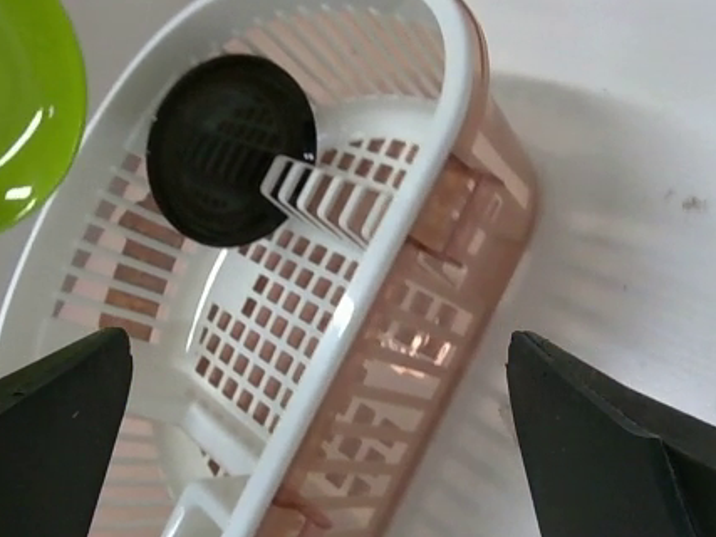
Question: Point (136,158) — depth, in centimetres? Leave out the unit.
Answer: 52.4

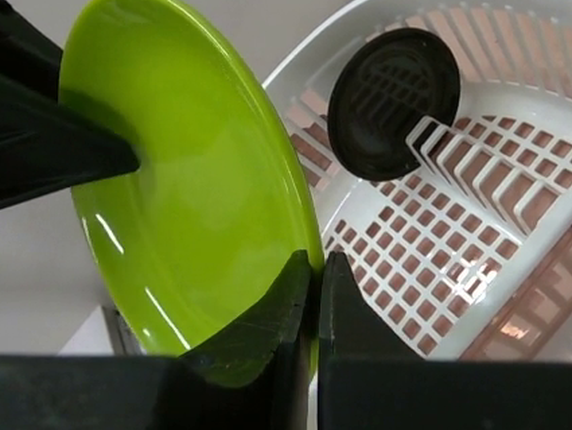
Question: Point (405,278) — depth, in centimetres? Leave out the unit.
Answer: 49.7

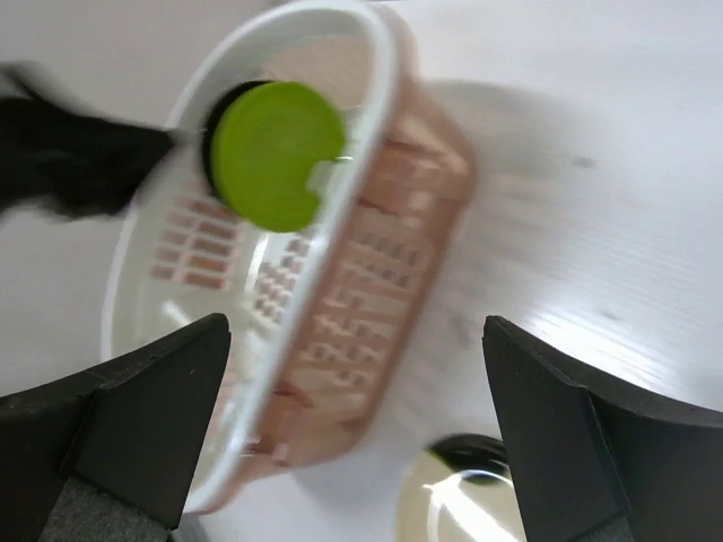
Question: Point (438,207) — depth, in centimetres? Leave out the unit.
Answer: 36.7

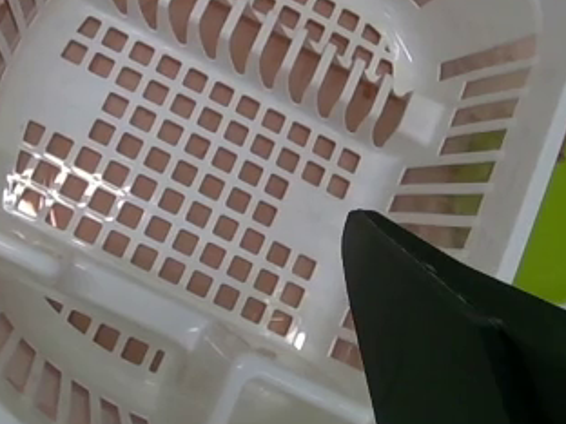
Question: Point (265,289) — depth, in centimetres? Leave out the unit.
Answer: 52.5

